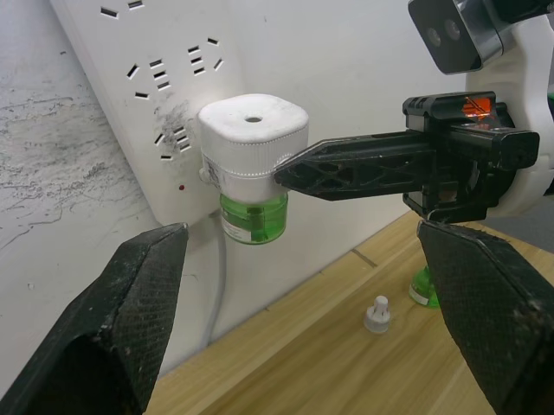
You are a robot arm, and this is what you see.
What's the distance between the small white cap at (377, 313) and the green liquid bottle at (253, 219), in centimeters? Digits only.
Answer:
23.7
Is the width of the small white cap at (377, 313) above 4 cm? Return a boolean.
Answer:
False
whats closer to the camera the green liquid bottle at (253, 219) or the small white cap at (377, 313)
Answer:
green liquid bottle
